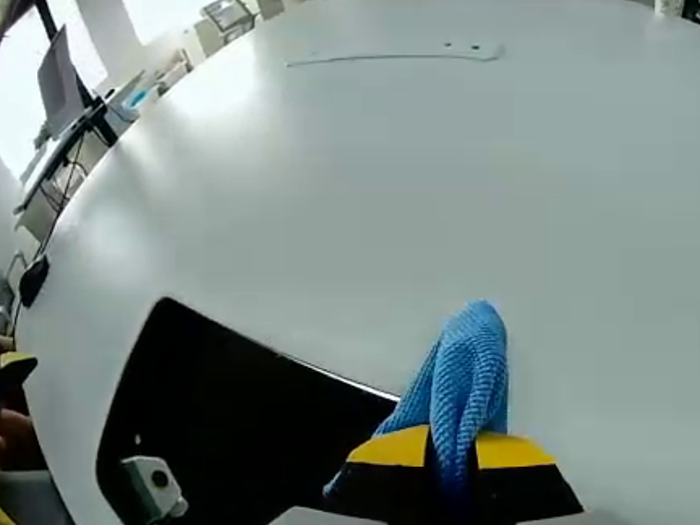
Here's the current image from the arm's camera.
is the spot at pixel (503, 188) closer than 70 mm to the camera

No.

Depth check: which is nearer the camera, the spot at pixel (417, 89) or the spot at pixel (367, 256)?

The spot at pixel (367, 256).

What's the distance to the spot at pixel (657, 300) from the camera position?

114 mm.

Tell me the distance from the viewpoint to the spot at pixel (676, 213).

134 mm.

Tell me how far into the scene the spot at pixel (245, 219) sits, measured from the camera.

239 mm.

